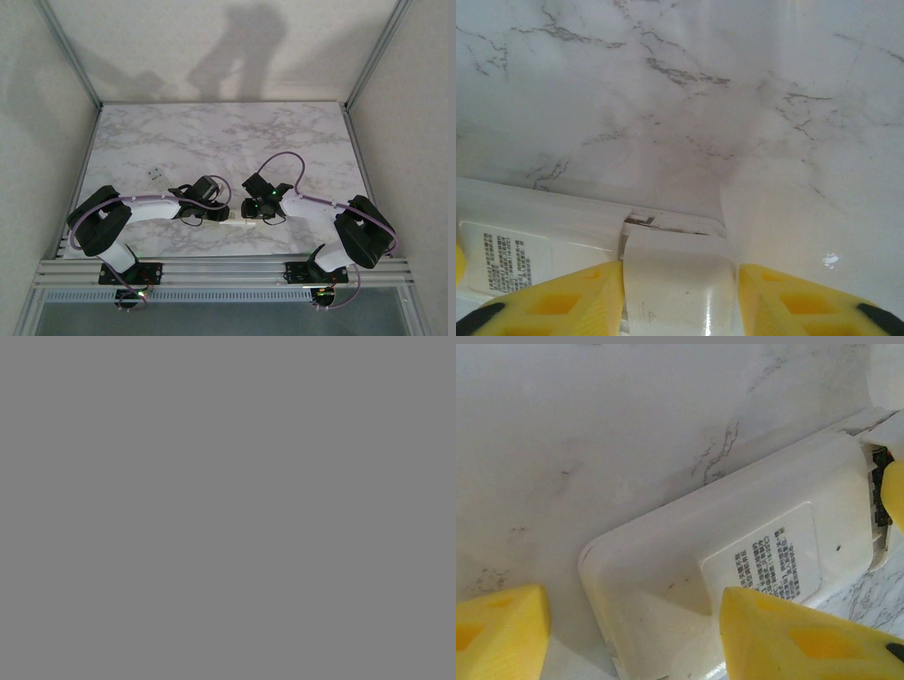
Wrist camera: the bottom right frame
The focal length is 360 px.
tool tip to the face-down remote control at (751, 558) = 0.034 m
